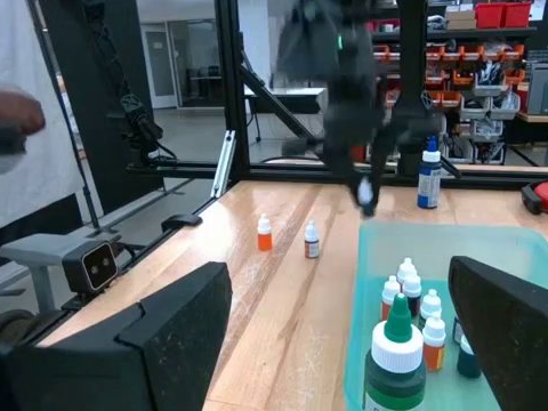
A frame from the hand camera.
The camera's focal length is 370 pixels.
What's the z-distance of the point at x=349, y=227 from the camera? Use a full sentence.
Answer: The point at x=349, y=227 sits 0.551 m from the camera.
Which is more close to camera, the point at x=24, y=207 or the point at x=466, y=232? Use a full sentence.
Answer: Looking at the point at x=24, y=207 and the point at x=466, y=232, what sits nearer the lens is the point at x=466, y=232.
What's the length of the vector from the point at x=63, y=98 to the point at x=117, y=287? Use a full sentence.
Answer: Measured in 3D, the distance from the point at x=63, y=98 to the point at x=117, y=287 is 2.328 m.
How far does the camera sit from the point at x=117, y=287? Use a full sentence.
Answer: The distance between the lens and the point at x=117, y=287 is 0.440 m.
Which one is more in the foreground, the point at x=214, y=309 or the point at x=63, y=98? Use a full sentence.
Answer: Of the point at x=214, y=309 and the point at x=63, y=98, the camera is closer to the point at x=214, y=309.
Could you estimate how far the point at x=40, y=26 is from the camera? Use a full sentence.
Answer: In this image, the depth of the point at x=40, y=26 is roughly 2.149 m.
How far do you reckon the point at x=214, y=309 is from the point at x=40, y=26? Use a full sentence.
Answer: In the real scene, the point at x=214, y=309 and the point at x=40, y=26 are separated by 2.624 m, point to point.
